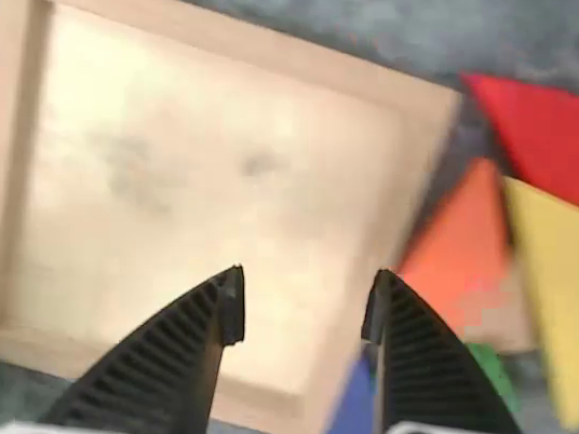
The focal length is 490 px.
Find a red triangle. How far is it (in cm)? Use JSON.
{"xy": [555, 140], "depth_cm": 14.2}
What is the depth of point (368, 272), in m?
0.16
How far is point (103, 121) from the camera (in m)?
0.15
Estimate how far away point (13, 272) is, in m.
0.17
